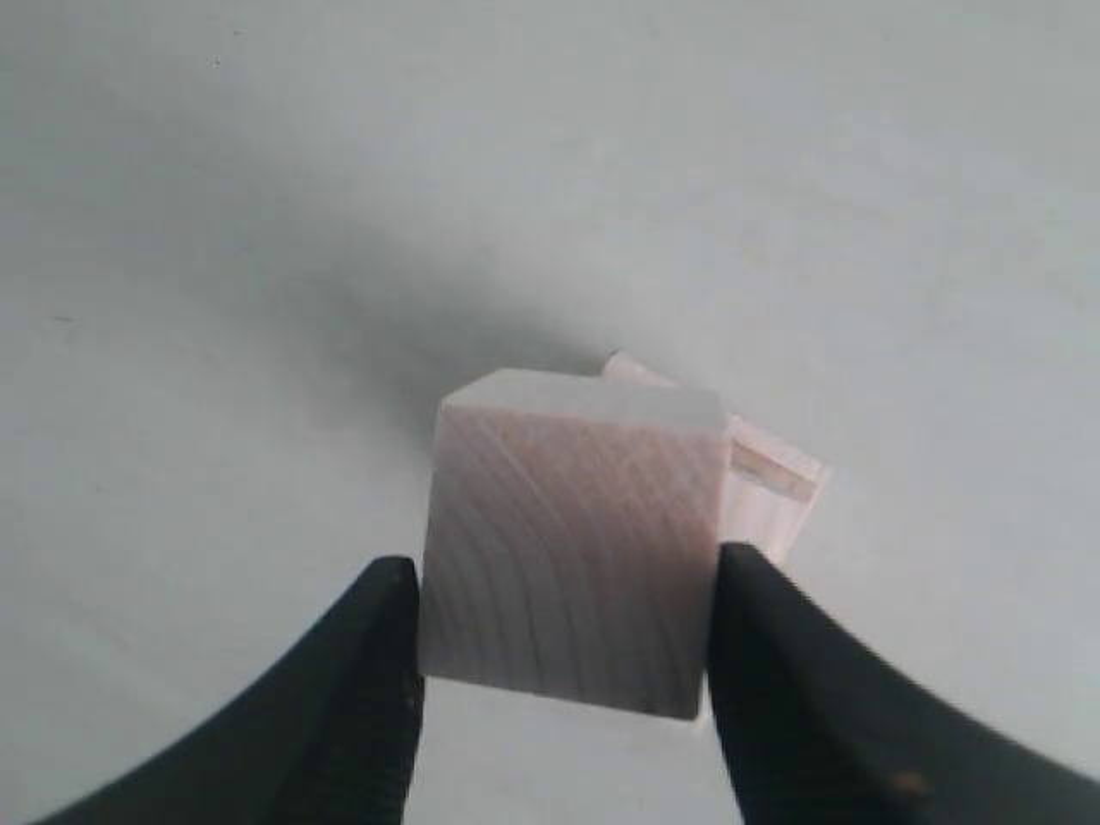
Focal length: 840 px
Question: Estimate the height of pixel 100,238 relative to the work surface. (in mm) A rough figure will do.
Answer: 0 millimeters

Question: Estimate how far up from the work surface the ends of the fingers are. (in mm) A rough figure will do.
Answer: 238 millimeters

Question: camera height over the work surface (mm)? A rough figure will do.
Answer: 359 millimeters

